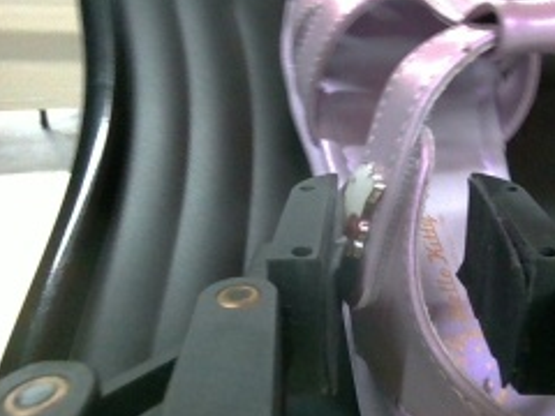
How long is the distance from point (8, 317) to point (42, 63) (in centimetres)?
120.5

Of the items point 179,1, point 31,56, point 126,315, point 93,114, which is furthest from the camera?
point 31,56

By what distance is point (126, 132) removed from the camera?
0.519 ft

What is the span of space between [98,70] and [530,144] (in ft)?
0.48

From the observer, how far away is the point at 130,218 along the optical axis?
146 millimetres

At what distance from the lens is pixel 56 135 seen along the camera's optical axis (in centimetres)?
177.9

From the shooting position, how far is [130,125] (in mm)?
160

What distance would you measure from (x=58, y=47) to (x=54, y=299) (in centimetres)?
134.3

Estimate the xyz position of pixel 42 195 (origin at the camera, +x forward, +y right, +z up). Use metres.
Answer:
(0.393, -0.167, 0.010)

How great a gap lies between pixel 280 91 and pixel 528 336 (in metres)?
0.12

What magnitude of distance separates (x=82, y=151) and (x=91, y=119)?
1.1cm

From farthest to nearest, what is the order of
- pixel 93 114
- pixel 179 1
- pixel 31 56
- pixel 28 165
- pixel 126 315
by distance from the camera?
1. pixel 28 165
2. pixel 31 56
3. pixel 179 1
4. pixel 93 114
5. pixel 126 315

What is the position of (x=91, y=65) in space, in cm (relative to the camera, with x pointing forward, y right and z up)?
(16.7, -5.8, 4.5)

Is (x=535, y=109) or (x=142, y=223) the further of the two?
(x=535, y=109)

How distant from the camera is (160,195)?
152 mm

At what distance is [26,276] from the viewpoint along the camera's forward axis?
0.33 meters

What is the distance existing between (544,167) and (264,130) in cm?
9.7

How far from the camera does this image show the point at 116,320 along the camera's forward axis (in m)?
0.13

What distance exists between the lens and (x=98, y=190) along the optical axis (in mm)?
146

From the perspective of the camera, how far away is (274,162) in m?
0.15

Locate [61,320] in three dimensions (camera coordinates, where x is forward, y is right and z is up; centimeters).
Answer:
(12.9, -5.0, -2.6)

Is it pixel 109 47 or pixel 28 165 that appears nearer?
pixel 109 47
